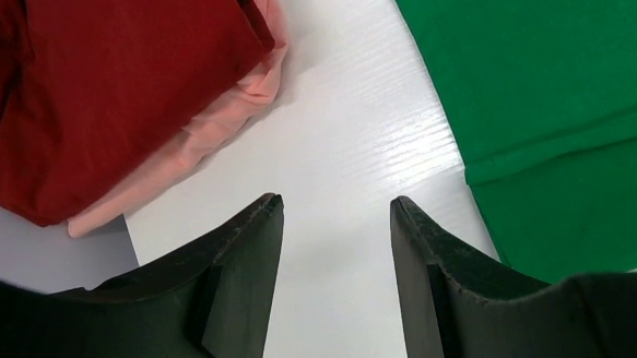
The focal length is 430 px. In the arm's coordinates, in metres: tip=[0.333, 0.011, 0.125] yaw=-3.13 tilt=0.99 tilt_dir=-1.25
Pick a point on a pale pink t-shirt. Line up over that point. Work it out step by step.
Pale pink t-shirt: at (254, 73)
Spot straight below the gripper: (419, 188)
Offset right in the image ≈ -0.090 m
Offset up in the image ≈ 0.069 m
Image right, in the arm's axes = (cos(yaw), sin(yaw)) = (cos(-3.13), sin(-3.13)) = (-1.000, -0.012)
Image up, in the arm's axes = (-sin(yaw), cos(yaw)) = (0.012, -1.000)
Move = offset right × image right + offset up × image up = -0.090 × (-1.000, -0.012) + 0.069 × (0.012, -1.000) = (0.091, -0.068) m
New position = tip + move = (0.333, 0.011) + (0.091, -0.068) = (0.424, -0.057) m
Distance to move = √(0.091² + (-0.068)²) = 0.114 m
Lined up to begin with (within 0.02 m)? 0.114 ≥ 0.02, so no
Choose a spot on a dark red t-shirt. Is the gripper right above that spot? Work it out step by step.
Dark red t-shirt: at (105, 30)
Spot straight below the gripper: (419, 188)
Offset right in the image ≈ -0.179 m
Offset up in the image ≈ 0.099 m
Image right, in the arm's axes = (cos(yaw), sin(yaw)) = (cos(-3.13), sin(-3.13)) = (-1.000, -0.012)
Image up, in the arm's axes = (-sin(yaw), cos(yaw)) = (0.012, -1.000)
Move = offset right × image right + offset up × image up = -0.179 × (-1.000, -0.012) + 0.099 × (0.012, -1.000) = (0.180, -0.097) m
New position = tip + move = (0.333, 0.011) + (0.180, -0.097) = (0.513, -0.086) m
Distance to move = √(0.180² + (-0.097)²) = 0.204 m
Lined up (within 0.02 m)? 0.204 ≥ 0.02, so no
